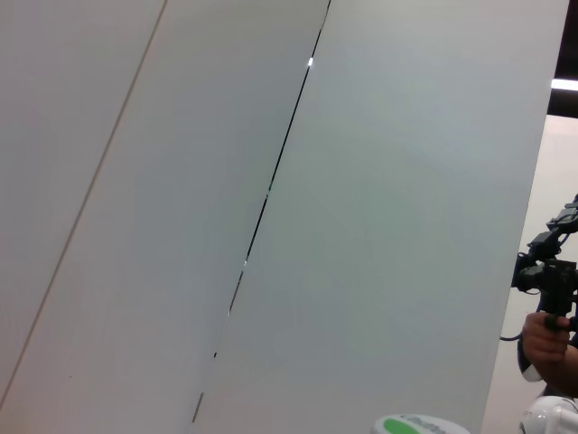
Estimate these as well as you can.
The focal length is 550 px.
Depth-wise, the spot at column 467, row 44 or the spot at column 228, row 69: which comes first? spot at column 228, row 69
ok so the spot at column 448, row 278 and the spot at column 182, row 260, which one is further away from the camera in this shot spot at column 448, row 278
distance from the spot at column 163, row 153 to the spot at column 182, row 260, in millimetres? 152
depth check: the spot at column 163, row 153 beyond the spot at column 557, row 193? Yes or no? no
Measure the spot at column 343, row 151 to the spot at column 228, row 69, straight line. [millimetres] 271
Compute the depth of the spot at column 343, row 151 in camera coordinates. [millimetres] 888
